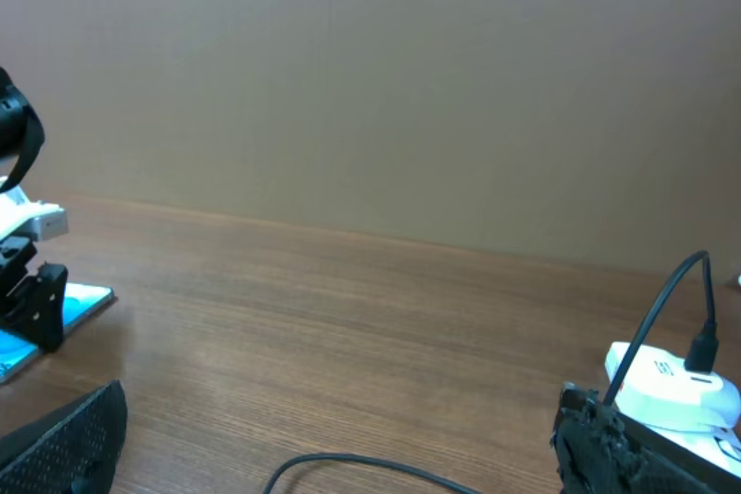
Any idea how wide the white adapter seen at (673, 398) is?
0.041 meters

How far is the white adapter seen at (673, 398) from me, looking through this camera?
0.288 meters

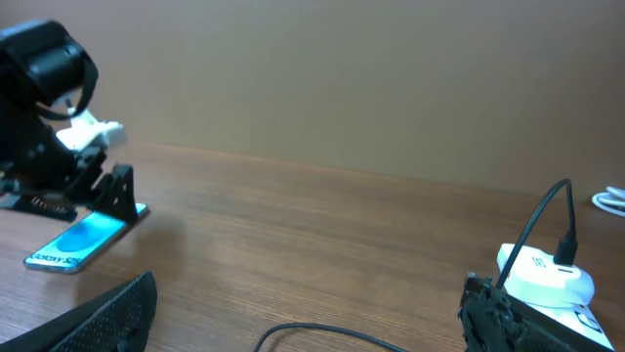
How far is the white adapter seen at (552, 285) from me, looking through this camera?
0.286 meters

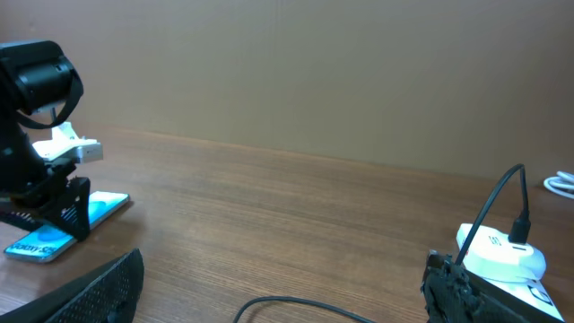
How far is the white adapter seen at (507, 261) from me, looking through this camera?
0.286 meters

